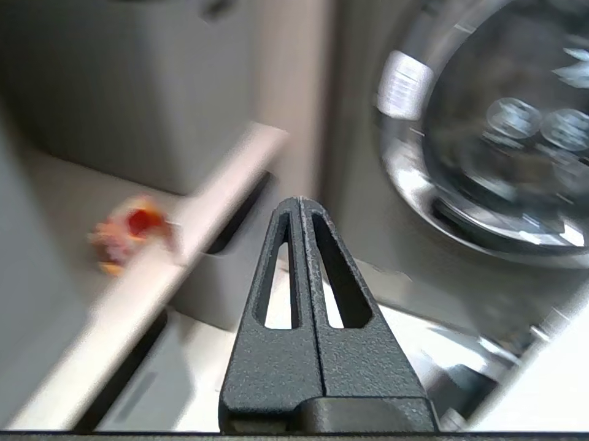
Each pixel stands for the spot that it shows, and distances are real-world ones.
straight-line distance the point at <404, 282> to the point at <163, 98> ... 26.4 inches
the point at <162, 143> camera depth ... 22.0 inches
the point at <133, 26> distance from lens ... 17.0 inches
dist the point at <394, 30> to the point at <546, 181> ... 13.3 inches
